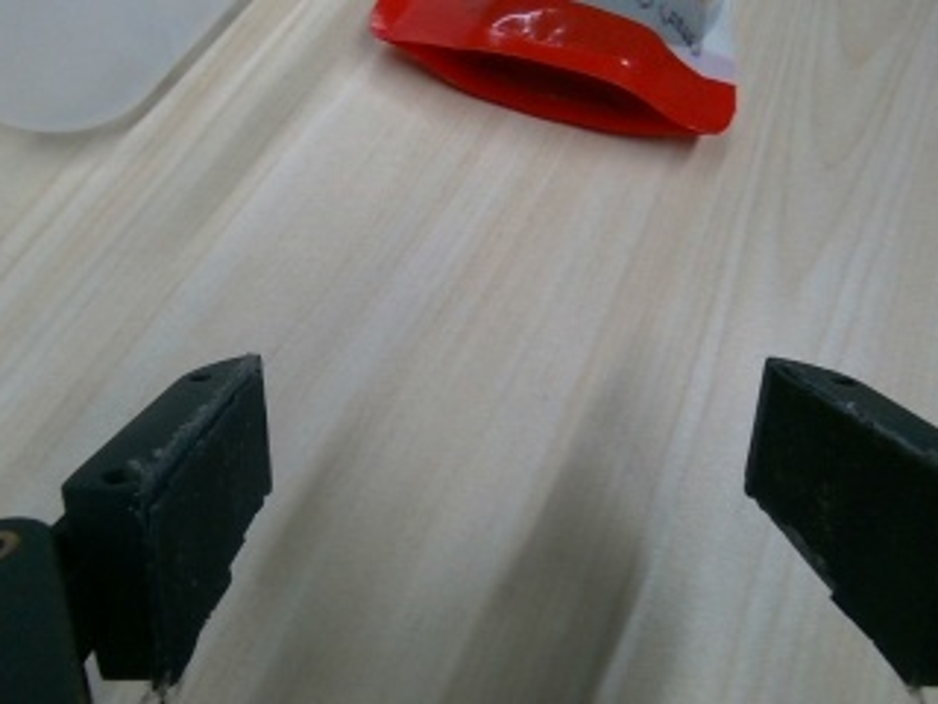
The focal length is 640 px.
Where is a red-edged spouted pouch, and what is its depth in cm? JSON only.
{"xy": [602, 66], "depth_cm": 14.7}
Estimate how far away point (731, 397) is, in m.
0.14
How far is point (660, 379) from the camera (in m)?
0.14
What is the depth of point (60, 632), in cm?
5.0
